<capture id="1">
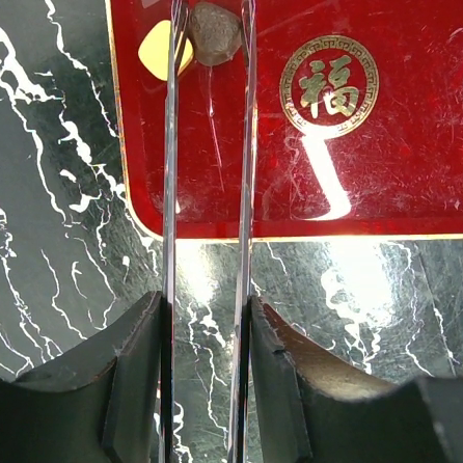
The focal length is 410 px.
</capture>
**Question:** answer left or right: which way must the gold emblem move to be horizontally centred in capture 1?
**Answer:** left

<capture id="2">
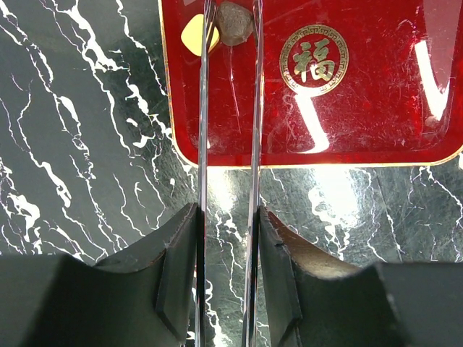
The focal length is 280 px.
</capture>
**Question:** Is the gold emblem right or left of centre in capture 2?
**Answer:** right

